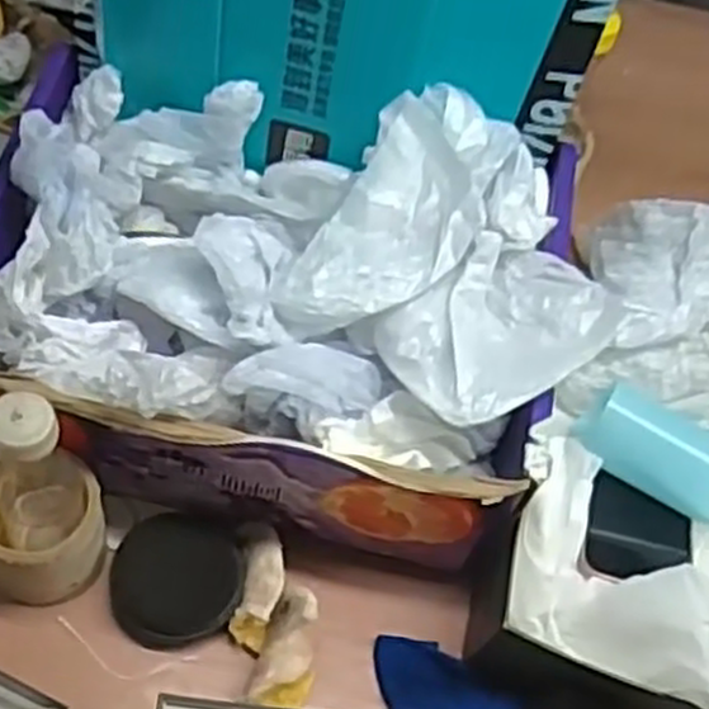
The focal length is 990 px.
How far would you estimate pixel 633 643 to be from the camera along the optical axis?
0.618 metres

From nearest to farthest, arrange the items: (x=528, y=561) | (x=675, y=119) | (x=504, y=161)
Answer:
(x=528, y=561) < (x=504, y=161) < (x=675, y=119)

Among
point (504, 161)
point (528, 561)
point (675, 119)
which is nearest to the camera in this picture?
point (528, 561)

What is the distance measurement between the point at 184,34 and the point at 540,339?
337 mm

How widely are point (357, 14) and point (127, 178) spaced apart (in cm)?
19.7

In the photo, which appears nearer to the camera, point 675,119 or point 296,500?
point 296,500

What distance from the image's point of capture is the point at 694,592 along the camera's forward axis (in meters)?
0.600

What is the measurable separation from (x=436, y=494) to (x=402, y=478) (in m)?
0.025

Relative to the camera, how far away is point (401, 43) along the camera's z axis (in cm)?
71.2

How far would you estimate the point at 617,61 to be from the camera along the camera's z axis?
1.095 metres

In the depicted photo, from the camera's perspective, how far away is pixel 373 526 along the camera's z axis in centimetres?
68.0

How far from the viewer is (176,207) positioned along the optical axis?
0.780 metres

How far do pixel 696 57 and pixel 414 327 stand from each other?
24.26 inches

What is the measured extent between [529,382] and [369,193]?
0.164 m

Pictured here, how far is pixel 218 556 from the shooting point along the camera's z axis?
694 mm

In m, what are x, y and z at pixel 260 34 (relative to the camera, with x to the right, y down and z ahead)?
(-0.069, -0.218, 0.729)

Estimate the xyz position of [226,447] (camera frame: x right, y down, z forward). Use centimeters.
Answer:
(-8.1, 5.9, 61.5)

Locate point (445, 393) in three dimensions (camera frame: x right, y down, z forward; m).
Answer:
(0.055, 0.027, 0.631)

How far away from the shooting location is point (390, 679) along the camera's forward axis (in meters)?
0.674

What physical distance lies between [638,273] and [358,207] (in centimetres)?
23.0

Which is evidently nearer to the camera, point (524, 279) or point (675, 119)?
point (524, 279)

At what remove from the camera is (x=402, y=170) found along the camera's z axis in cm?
69.1

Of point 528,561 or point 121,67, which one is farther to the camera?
point 121,67
